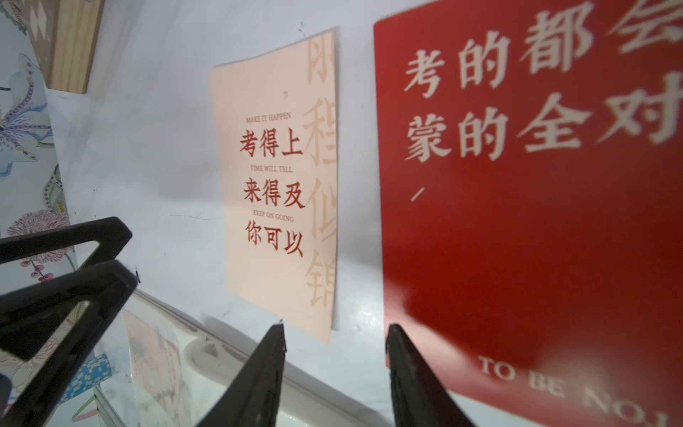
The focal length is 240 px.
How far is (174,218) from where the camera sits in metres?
0.211

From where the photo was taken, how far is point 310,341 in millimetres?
142

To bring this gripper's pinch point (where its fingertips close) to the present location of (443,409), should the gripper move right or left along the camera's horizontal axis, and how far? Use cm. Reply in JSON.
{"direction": "right", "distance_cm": 2.6}

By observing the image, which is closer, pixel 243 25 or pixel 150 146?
pixel 243 25

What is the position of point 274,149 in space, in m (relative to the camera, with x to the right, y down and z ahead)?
(-0.034, -0.030, 0.138)

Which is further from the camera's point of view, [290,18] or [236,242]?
[236,242]

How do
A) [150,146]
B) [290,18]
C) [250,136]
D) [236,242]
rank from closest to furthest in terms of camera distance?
[290,18] → [250,136] → [236,242] → [150,146]

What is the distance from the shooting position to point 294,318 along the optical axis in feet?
0.483

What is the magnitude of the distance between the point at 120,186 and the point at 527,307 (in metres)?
0.361

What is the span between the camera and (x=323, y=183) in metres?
0.123

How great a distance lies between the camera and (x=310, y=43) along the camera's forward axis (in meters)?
0.116

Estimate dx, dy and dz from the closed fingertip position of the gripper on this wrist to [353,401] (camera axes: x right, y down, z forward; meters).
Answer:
(0.010, 0.050, 0.035)

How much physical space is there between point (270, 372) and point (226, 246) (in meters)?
0.118

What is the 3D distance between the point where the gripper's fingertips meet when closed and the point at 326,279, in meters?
0.037

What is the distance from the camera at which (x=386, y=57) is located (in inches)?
3.85

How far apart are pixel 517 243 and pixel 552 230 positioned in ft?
0.034

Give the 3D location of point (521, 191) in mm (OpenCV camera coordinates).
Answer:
(64, -4, 81)

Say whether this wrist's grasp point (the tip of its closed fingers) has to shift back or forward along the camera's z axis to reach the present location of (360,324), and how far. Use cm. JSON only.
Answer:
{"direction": "forward", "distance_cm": 2.7}

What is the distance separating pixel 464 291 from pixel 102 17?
37.0 cm

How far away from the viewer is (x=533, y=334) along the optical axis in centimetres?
8.4

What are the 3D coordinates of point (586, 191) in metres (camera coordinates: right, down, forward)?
(0.077, -0.004, 0.073)

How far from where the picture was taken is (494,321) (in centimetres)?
9.0

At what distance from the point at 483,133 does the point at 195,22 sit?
188 mm

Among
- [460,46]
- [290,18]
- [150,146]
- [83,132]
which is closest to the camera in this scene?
[460,46]

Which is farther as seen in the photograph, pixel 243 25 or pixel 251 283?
pixel 251 283

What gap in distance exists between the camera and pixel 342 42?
0.354 feet

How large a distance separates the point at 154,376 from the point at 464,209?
0.362 m
